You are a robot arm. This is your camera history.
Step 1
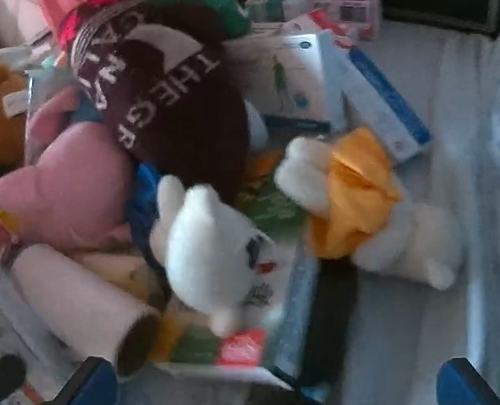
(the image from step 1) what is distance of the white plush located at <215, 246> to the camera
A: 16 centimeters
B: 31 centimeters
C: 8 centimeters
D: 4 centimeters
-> A
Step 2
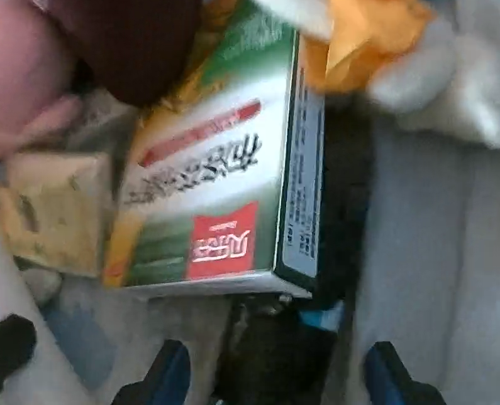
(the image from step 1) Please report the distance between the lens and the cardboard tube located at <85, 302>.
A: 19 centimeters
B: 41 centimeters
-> A
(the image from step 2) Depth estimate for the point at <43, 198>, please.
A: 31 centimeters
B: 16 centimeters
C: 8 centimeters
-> B
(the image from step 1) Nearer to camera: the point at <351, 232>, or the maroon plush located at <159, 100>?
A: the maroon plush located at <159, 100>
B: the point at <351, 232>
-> B
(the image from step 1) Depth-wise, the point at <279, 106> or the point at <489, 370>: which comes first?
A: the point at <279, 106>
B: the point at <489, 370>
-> B
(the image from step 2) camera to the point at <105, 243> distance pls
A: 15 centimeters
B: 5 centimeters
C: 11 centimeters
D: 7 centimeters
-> A
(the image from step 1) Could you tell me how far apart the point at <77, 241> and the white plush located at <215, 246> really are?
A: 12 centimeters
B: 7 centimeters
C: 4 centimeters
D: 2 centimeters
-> A
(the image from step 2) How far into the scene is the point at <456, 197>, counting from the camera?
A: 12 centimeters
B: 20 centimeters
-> A
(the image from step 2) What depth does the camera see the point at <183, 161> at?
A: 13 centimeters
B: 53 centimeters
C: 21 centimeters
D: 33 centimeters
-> A
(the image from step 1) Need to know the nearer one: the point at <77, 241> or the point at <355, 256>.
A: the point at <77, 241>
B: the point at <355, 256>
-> B
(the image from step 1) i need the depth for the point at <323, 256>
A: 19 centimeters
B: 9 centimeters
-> A
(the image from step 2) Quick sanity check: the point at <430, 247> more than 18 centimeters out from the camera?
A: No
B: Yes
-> A
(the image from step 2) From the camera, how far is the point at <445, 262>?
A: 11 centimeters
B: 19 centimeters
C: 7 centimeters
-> A
